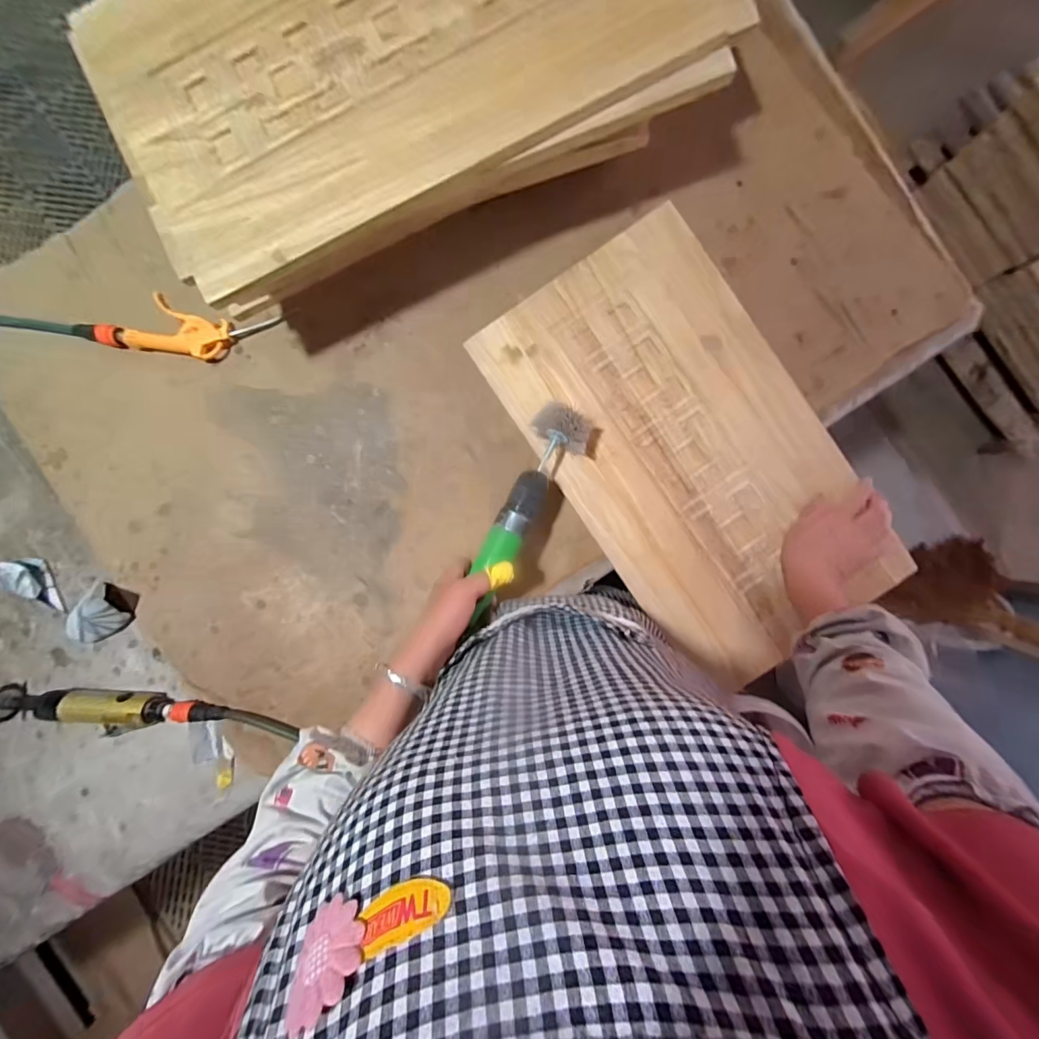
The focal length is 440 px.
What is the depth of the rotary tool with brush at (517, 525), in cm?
52.2
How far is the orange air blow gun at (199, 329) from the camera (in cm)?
58.5
